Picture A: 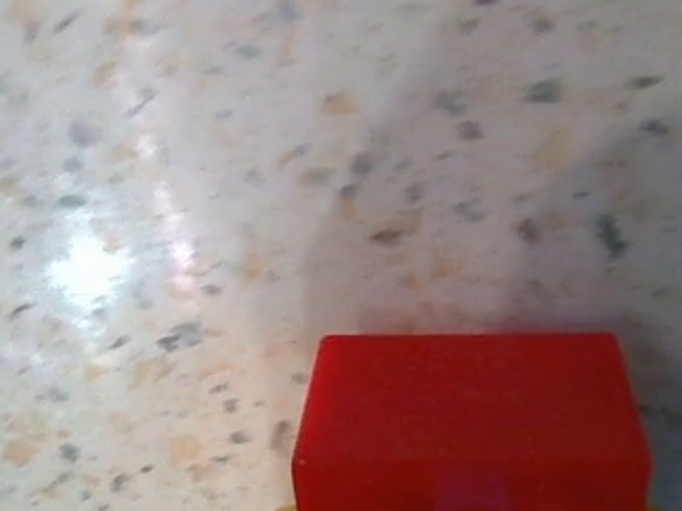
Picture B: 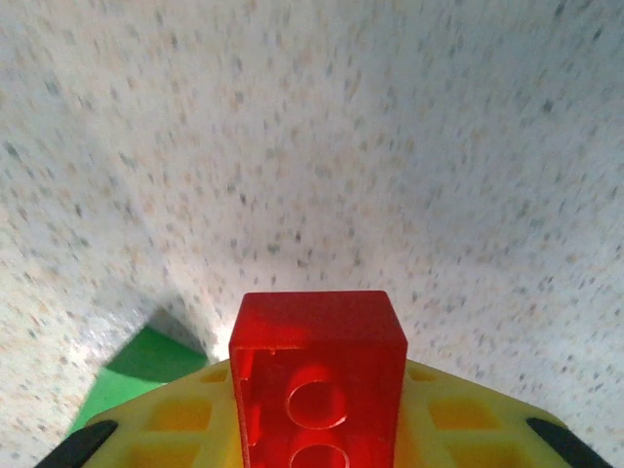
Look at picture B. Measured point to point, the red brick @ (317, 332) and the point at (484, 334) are 109 mm apart.
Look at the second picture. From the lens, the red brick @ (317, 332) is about 69 mm away.
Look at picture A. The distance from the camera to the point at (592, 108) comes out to 82 mm.
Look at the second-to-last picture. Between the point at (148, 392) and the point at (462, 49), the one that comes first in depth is the point at (462, 49).
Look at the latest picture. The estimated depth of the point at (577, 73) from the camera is 133 mm.
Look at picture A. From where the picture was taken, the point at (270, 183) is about 90 mm away.
